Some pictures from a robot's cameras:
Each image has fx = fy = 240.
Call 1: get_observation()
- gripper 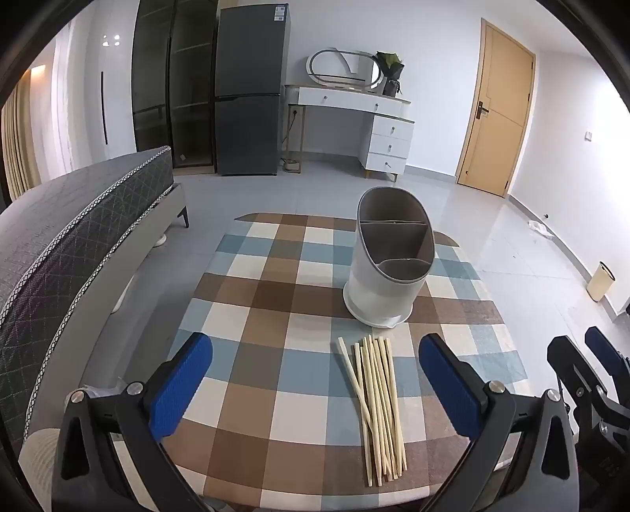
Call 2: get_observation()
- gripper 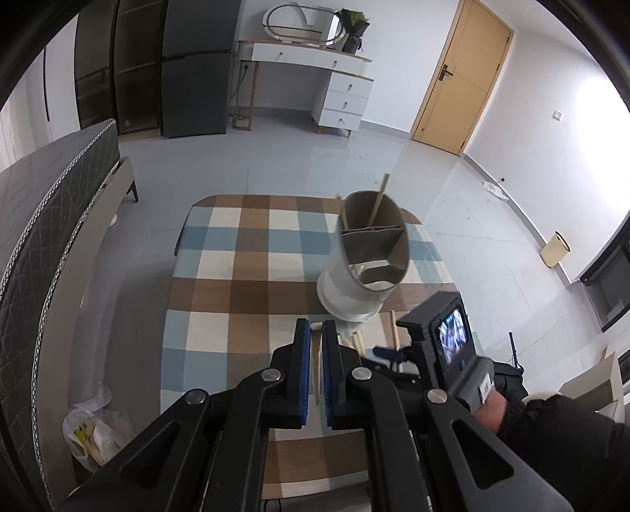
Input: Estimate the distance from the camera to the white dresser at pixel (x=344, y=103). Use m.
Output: It's roughly 1.50 meters from the lens.
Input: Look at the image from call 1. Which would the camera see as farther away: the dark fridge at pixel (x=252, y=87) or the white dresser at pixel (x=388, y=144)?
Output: The white dresser is farther.
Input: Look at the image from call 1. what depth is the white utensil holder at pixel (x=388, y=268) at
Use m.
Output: About 0.29 meters.
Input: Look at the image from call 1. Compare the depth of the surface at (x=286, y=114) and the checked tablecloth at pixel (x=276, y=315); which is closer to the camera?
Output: I'd say the checked tablecloth at pixel (x=276, y=315).
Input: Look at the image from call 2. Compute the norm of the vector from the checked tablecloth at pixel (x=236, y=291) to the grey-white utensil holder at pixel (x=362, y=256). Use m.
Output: The distance is about 0.20 meters.
